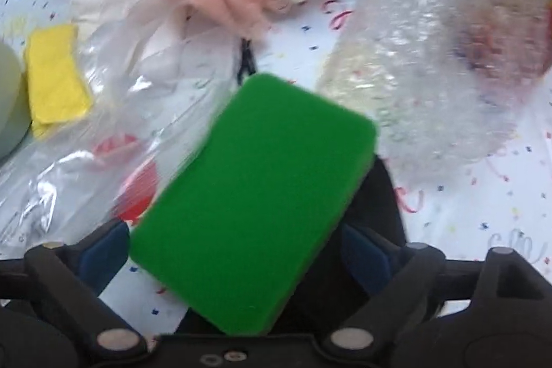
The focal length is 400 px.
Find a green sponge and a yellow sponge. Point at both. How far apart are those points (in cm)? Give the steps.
Green sponge: pixel (234, 232), depth ≈ 15.1 cm
Yellow sponge: pixel (60, 98), depth ≈ 22.4 cm
Gap across the image ≈ 12.2 cm
Depth gap = 22.4 - 15.1 = 7.3 cm
Distance = √(gap across the image² + depth gap²) = √(12.2² + 7.3²) = 14.2 cm
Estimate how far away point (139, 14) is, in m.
0.25
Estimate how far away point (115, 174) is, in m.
0.21
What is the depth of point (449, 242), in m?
0.18
